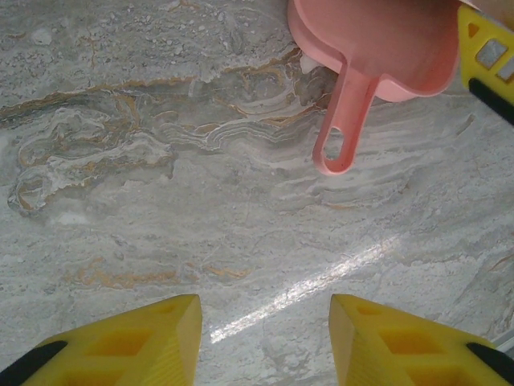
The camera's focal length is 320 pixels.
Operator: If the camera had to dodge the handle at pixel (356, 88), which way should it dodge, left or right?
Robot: left
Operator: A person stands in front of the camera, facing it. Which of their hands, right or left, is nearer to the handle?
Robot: left
